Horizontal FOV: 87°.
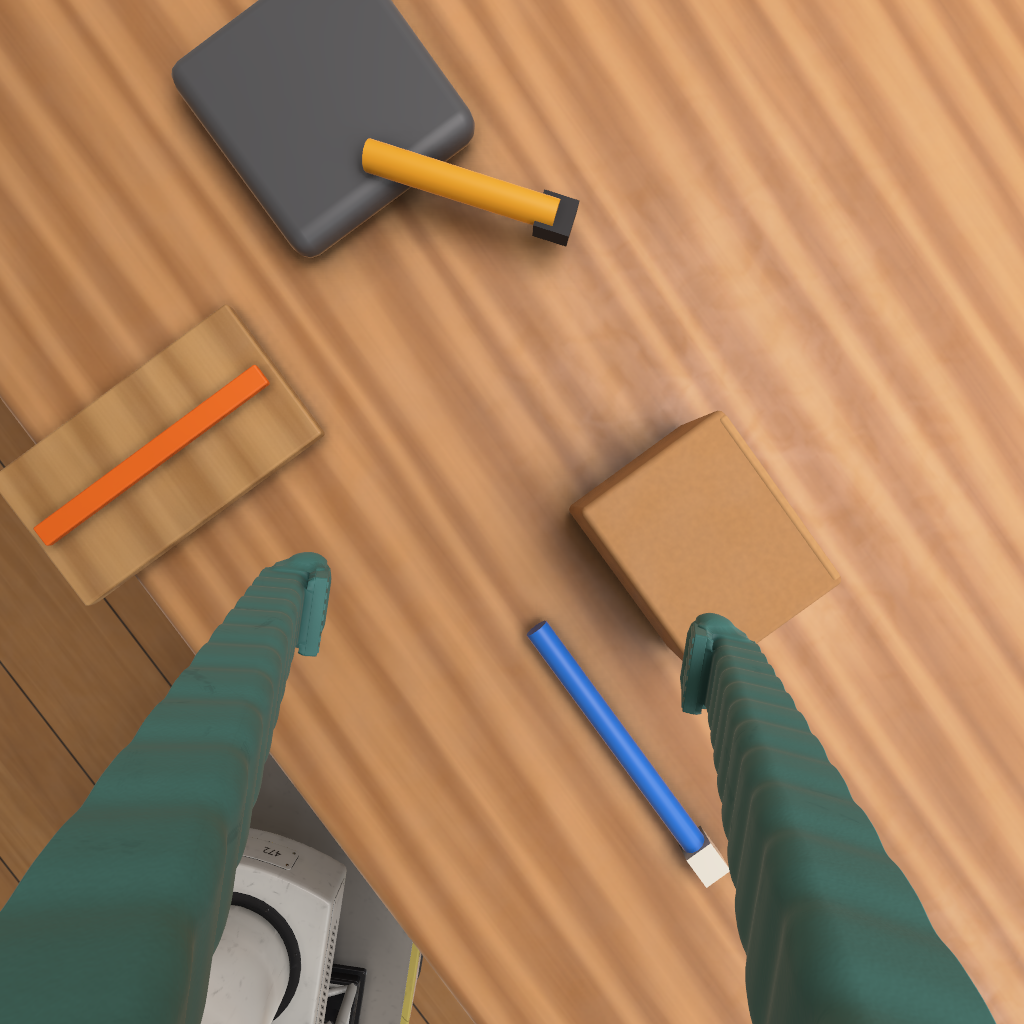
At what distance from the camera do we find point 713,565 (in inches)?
15.82

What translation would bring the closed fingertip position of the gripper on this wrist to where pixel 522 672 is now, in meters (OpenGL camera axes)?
(0.013, -0.085, -0.198)

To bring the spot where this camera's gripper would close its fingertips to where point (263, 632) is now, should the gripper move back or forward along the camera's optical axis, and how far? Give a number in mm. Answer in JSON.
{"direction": "back", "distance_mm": 128}

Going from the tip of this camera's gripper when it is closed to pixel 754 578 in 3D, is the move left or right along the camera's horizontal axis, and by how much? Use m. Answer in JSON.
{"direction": "right", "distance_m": 0.183}

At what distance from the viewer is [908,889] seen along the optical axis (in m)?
0.088

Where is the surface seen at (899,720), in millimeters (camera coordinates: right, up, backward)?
(356, -191, -498)

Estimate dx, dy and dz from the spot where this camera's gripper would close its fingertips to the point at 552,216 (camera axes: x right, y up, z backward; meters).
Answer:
(0.035, 0.298, -0.136)

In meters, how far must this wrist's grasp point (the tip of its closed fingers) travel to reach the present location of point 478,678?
0.219

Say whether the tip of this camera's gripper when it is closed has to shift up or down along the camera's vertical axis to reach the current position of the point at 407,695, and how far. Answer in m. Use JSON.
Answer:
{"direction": "down", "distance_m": 0.106}

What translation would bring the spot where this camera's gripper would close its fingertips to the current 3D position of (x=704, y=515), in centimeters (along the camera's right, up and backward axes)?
(14.5, 5.9, -10.4)

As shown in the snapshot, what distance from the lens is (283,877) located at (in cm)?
76.1

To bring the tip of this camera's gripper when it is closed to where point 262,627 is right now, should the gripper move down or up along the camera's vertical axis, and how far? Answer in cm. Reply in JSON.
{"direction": "up", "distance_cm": 2.5}

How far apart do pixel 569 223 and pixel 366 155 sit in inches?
6.67

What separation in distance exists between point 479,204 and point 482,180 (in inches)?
0.67

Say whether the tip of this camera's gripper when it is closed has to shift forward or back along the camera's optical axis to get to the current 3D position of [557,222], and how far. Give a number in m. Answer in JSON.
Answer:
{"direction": "forward", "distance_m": 0.142}

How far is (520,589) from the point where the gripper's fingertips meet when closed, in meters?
0.196

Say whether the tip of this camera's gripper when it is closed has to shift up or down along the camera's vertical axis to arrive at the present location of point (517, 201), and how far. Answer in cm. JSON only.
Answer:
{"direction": "up", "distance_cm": 30.9}

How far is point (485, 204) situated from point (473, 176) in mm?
22

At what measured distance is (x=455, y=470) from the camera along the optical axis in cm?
48.8

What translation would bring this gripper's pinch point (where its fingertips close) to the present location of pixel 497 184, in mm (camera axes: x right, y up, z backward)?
(-8, 322, -133)
